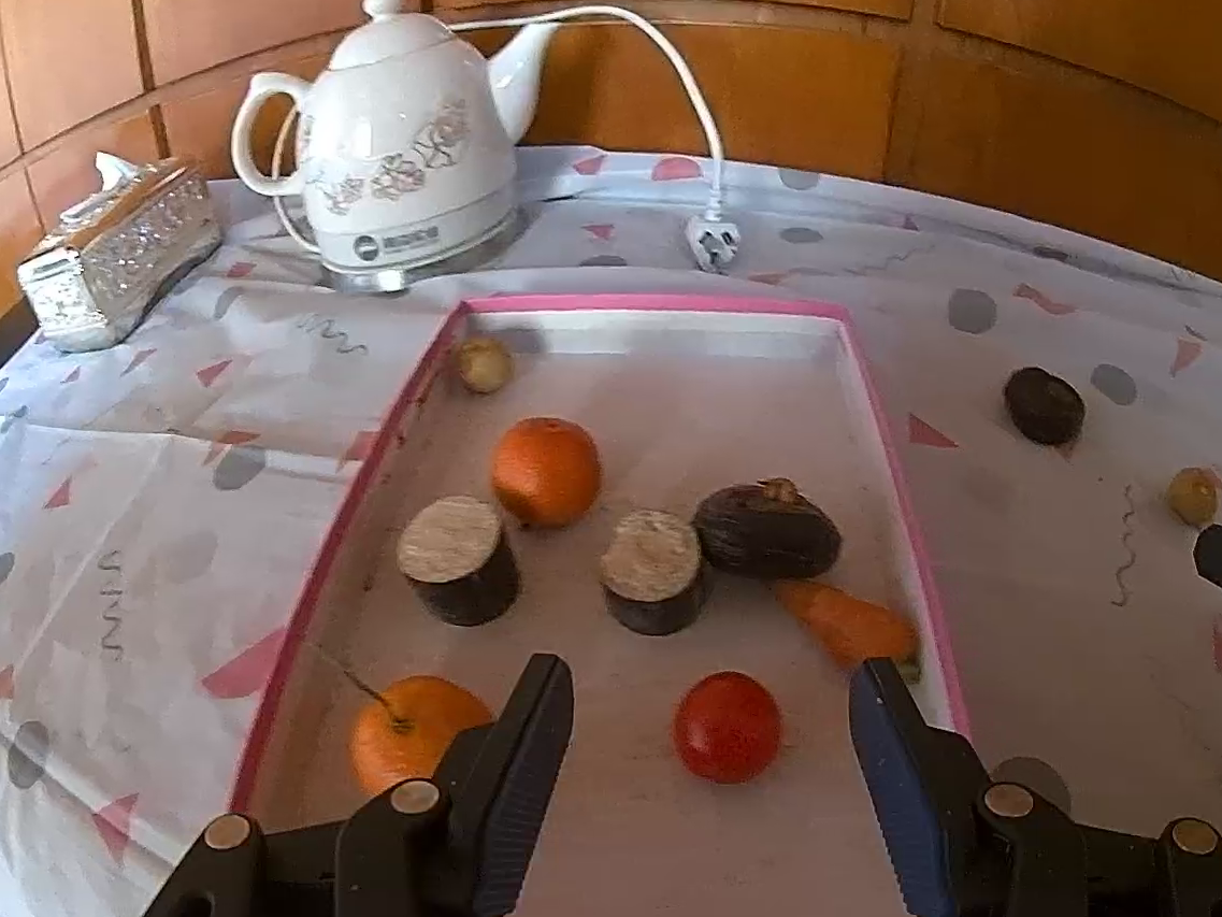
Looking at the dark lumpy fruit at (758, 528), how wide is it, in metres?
0.031 meters
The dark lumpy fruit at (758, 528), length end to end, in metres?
0.044 meters
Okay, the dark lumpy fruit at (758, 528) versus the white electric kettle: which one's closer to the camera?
The dark lumpy fruit
